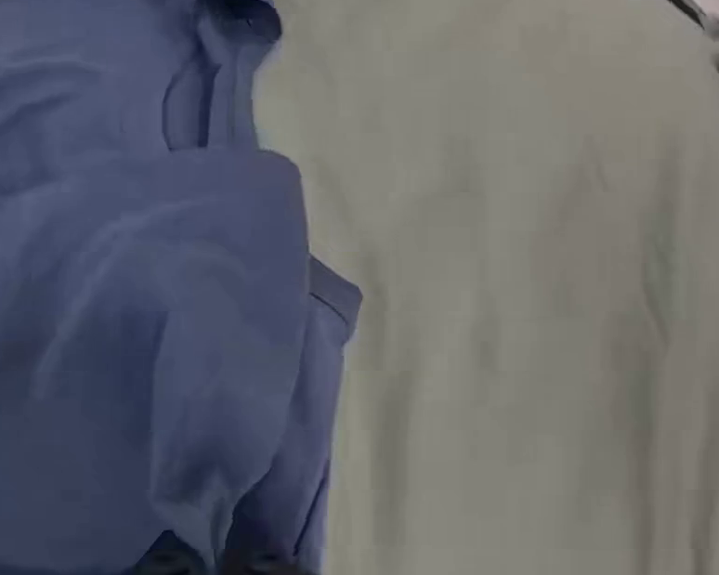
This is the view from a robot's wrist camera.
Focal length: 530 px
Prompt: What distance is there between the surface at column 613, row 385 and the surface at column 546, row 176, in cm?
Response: 10

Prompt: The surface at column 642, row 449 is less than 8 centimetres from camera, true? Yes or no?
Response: No

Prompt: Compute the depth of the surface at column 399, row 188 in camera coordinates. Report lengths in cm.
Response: 23

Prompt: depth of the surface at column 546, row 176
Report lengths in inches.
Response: 10

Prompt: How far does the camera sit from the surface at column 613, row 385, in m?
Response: 0.19

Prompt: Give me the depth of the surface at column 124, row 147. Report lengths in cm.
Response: 21

